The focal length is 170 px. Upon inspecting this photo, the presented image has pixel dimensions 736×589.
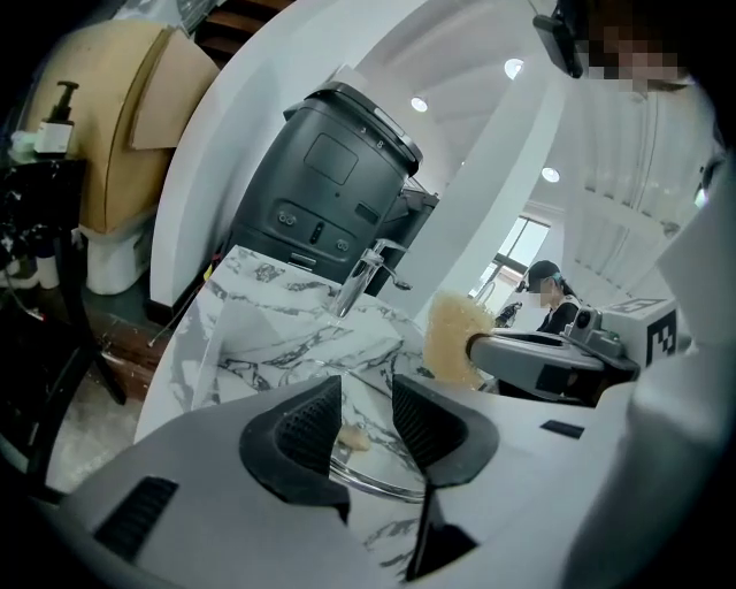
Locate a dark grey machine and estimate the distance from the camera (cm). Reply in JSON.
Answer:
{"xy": [335, 197], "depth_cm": 57.5}

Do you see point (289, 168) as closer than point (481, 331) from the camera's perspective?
No

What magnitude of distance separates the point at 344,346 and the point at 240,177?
95.4 cm

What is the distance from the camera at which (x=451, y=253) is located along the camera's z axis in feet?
1.840

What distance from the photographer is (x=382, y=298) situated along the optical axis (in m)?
0.770

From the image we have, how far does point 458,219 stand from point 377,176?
0.349m

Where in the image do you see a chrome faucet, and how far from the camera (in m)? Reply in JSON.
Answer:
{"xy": [359, 277], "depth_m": 0.323}

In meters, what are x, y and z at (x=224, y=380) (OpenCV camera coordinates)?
(-0.231, 0.142, 0.222)

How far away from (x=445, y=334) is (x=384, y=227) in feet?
3.520

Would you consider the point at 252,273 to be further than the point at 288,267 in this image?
No

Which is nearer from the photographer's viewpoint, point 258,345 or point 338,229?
point 258,345

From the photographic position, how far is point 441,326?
0.145 metres

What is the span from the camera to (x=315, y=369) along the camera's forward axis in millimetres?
357

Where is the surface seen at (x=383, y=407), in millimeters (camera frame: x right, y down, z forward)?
(40, 265, 360)

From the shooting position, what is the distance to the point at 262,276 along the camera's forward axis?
11.55 inches

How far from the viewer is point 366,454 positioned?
0.237 m

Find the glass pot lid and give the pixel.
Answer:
(370, 471)

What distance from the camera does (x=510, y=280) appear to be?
4034 millimetres

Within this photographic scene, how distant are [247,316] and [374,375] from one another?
0.351 m

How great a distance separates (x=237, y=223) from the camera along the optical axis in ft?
1.670
